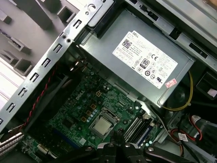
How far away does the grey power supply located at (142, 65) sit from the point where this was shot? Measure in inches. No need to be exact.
7 inches
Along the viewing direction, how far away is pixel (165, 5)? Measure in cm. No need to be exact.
34 centimetres
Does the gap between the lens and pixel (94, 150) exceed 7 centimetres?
yep
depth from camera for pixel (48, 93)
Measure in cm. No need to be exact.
17 centimetres
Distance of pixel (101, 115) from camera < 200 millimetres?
nope
